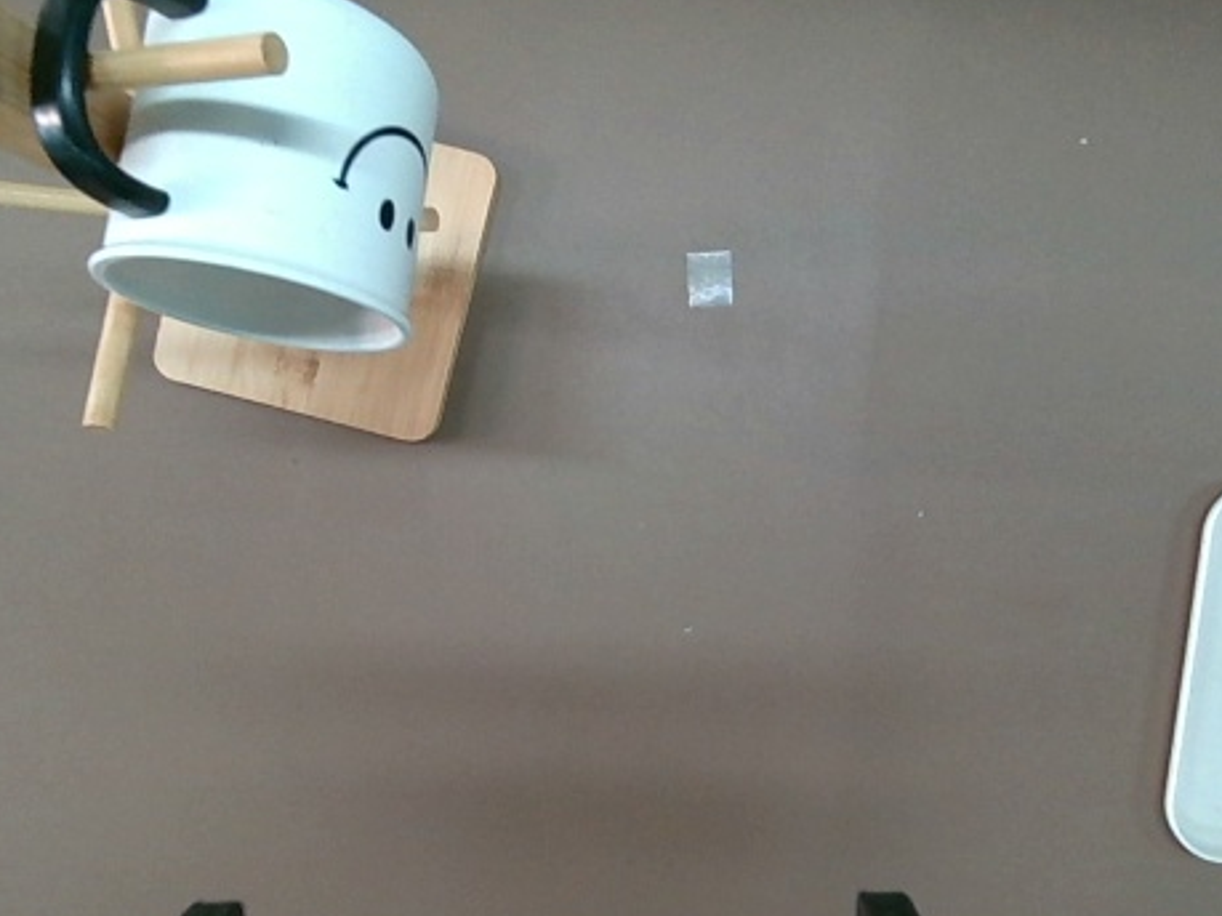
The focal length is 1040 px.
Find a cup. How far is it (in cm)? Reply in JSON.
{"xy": [262, 198], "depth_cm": 26.4}
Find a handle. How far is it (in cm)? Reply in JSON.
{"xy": [73, 1], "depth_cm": 24.1}
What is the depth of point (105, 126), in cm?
27.5
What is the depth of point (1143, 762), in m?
0.58
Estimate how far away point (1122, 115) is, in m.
0.56
